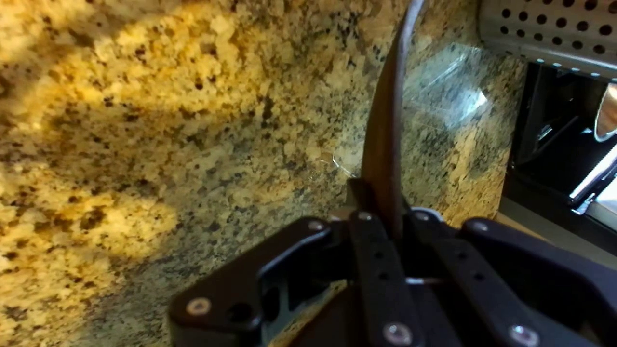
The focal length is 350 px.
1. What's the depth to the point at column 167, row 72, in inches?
Approximately 7.7 inches
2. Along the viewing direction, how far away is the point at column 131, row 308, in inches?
Approximately 9.9 inches
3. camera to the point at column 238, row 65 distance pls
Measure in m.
Approximately 0.217 metres
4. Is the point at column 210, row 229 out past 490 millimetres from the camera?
No
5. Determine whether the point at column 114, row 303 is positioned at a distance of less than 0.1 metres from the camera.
No
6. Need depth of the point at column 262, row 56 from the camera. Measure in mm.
Approximately 223 millimetres
